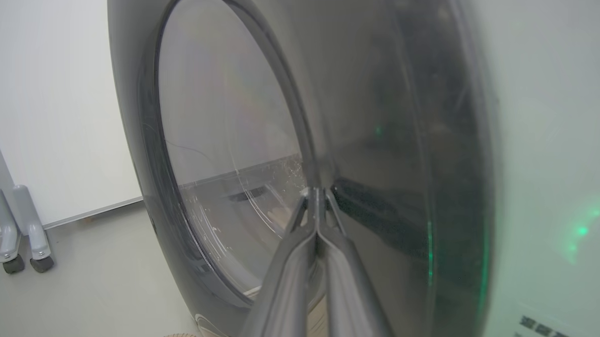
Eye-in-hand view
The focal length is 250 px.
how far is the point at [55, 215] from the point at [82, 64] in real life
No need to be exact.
About 23 in.

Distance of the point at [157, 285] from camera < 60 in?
Yes.

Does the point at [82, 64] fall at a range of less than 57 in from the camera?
Yes.

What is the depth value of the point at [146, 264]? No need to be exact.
About 29 in.

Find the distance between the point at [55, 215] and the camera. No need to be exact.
About 38 in.

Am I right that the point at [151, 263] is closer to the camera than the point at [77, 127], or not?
Yes.

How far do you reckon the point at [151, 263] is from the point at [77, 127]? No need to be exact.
About 24 in.

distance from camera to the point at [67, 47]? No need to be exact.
About 33 in.

